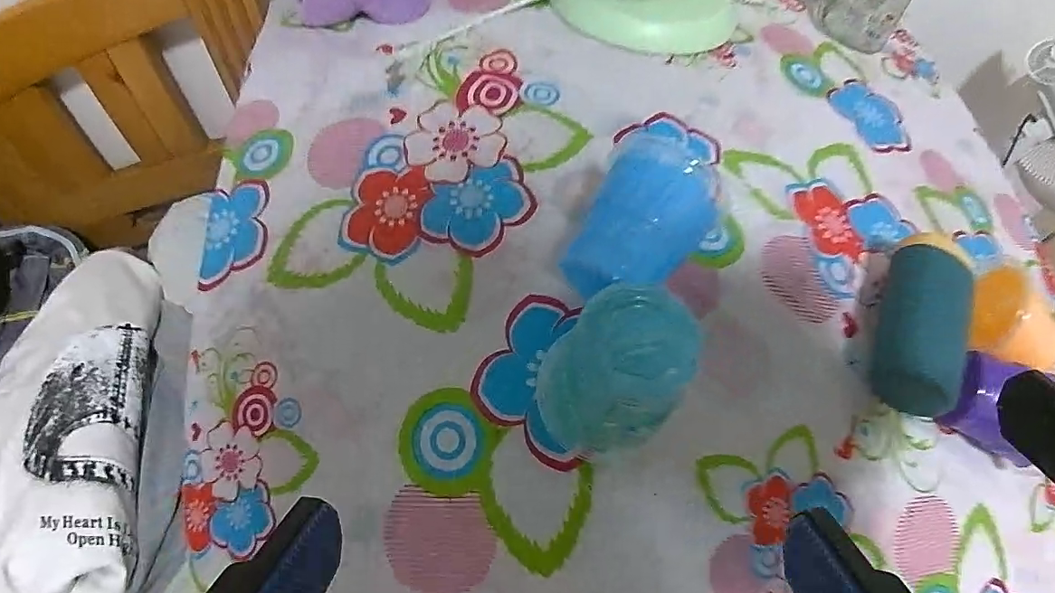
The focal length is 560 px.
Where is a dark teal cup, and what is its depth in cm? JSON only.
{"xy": [920, 341], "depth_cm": 27.1}
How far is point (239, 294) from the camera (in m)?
0.303
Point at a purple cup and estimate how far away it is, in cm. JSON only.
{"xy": [983, 409], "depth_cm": 26.7}
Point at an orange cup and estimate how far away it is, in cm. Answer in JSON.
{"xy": [1011, 318], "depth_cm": 27.4}
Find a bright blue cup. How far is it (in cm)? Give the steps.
Pixel: (640, 223)
Endpoints: (595, 194), (699, 246)
Size in the image = √((699 − 595)² + (246 − 194)²) = 116 px
Real size ≈ 6.2 cm
Depth = focal length × real size ÷ size in the image = 560 × 6.2 ÷ 116 = 29.9 cm
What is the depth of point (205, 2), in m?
0.369
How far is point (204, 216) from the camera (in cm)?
49.8
